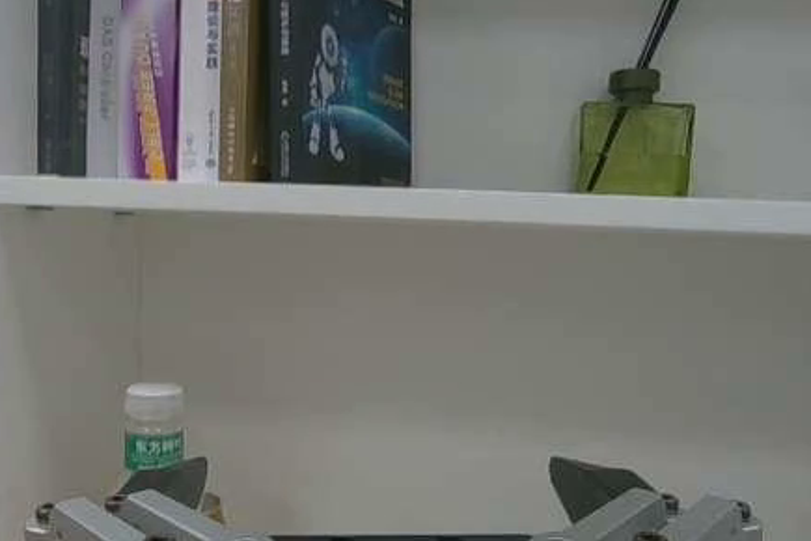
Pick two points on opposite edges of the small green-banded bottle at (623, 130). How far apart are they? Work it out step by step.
True size ≈ 8.8 cm
Edges: (580, 128), (691, 135)
Size in pixels = √((691 − 580)² + (135 − 128)²) = 111 px
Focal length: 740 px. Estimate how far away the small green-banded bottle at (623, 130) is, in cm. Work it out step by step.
Distance from the camera = focal length × true size ÷ size in pixels = 740 × 8.8 ÷ 111 = 58.7 cm
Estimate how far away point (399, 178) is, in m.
0.632
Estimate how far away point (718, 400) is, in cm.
64.9
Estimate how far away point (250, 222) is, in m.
0.693
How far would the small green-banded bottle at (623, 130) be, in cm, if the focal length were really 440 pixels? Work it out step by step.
Distance from the camera = focal length × true size ÷ size in pixels = 440 × 8.8 ÷ 111 = 34.9 cm
